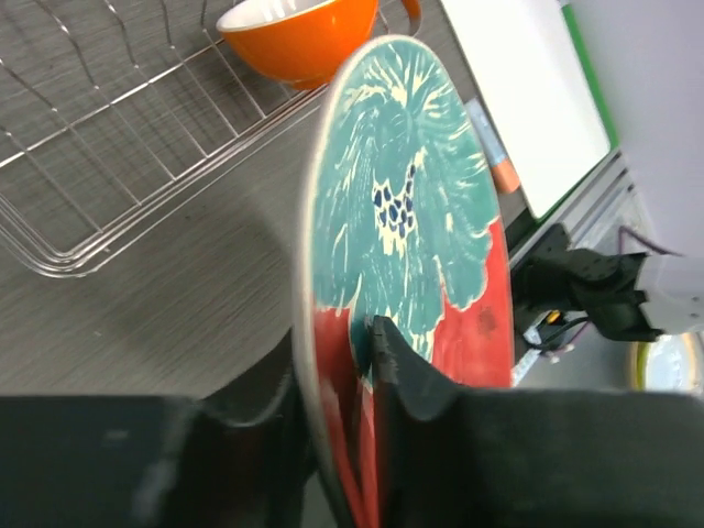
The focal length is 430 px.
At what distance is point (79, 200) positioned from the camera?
0.294 meters

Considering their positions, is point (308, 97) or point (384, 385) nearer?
point (384, 385)

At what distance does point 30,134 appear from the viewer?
0.919 feet

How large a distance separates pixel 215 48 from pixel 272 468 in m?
0.369

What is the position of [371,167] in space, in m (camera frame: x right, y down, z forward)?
(0.006, -0.035, 0.152)

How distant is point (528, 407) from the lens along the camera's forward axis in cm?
3.4

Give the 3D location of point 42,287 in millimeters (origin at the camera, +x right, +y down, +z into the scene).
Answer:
(-205, 14, 281)

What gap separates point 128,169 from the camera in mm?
310

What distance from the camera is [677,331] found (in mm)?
394

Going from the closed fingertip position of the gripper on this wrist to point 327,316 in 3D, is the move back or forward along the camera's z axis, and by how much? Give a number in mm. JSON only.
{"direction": "back", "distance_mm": 44}

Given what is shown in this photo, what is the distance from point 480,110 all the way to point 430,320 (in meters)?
0.369

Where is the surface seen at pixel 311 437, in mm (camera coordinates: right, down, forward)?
(-9, 35, 89)

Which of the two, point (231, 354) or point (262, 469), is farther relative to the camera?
point (231, 354)

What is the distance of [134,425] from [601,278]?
0.473 metres

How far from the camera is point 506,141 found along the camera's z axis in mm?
527

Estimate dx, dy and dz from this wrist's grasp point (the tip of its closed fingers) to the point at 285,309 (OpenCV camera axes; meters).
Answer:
(-0.055, 0.019, 0.223)

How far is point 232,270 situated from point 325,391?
270mm

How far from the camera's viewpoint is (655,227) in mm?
711

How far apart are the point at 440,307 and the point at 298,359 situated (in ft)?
0.444

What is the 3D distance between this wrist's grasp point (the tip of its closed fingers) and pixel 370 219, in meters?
0.036

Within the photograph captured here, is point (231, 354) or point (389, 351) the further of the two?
point (231, 354)

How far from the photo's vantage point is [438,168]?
207 mm

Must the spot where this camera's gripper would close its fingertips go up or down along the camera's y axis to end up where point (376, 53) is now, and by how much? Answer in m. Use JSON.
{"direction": "up", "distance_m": 0.090}

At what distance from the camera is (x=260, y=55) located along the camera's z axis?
0.284 meters

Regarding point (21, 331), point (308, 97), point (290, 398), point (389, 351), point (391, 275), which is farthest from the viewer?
point (308, 97)

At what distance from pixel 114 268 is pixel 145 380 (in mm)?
83

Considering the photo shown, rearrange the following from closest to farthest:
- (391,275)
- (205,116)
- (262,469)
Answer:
(262,469) < (391,275) < (205,116)
